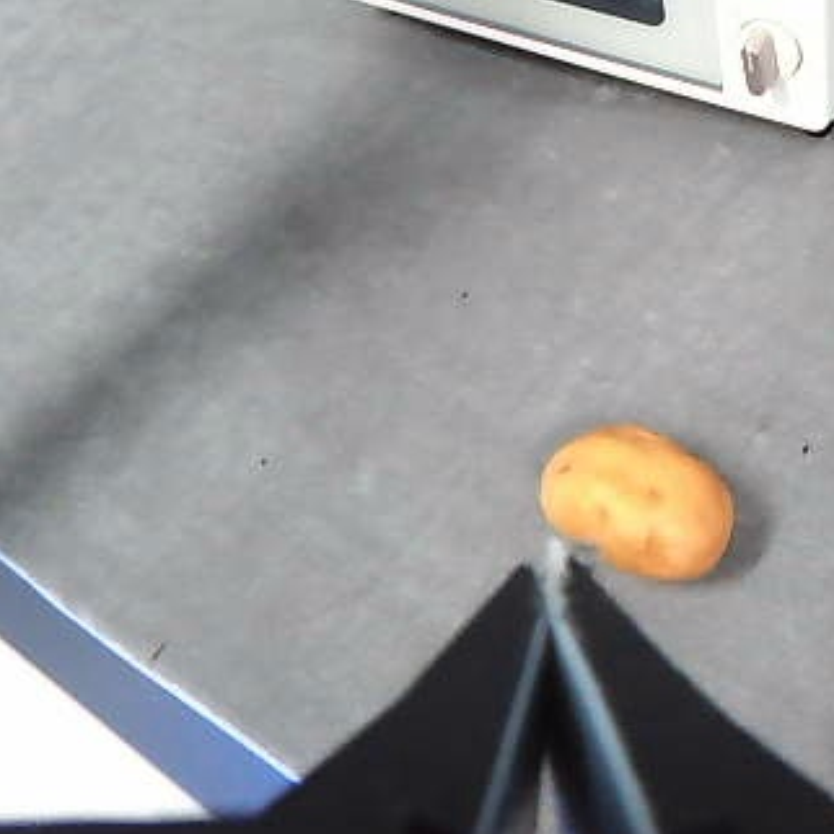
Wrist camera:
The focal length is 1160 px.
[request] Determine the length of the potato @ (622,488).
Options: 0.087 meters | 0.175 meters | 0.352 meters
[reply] 0.087 meters
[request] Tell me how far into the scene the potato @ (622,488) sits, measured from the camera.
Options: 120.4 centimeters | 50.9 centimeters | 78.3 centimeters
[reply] 50.9 centimeters
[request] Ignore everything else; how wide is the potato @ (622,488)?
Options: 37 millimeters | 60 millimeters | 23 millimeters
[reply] 60 millimeters
